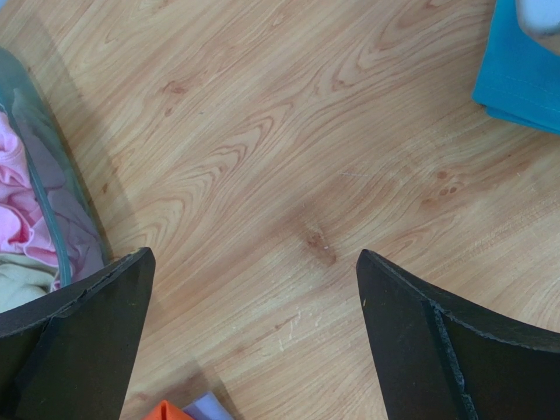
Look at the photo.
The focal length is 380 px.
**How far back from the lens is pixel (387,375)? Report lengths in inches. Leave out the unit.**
4.6

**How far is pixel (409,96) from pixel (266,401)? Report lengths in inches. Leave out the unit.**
9.4

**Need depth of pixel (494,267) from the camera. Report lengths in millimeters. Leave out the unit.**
231

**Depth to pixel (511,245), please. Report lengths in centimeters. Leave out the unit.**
22.9

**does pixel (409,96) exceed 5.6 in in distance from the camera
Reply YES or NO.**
YES

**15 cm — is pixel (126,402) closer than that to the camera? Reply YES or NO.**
NO

